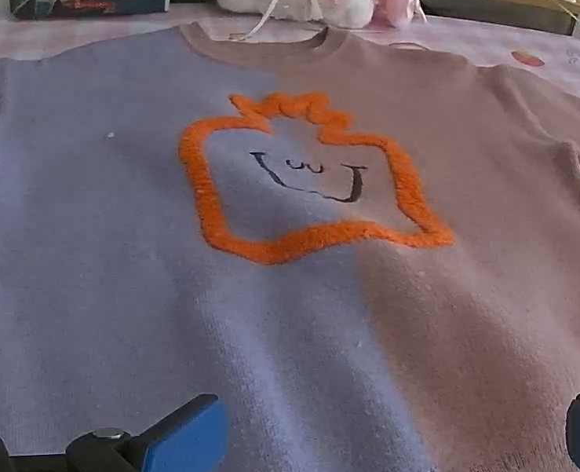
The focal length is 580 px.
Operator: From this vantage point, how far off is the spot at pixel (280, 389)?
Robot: approx. 8.5 in
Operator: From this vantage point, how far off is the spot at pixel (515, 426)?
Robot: approx. 8.1 in
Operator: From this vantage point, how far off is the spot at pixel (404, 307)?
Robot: approx. 9.7 in
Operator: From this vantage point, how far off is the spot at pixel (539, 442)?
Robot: approx. 7.9 in
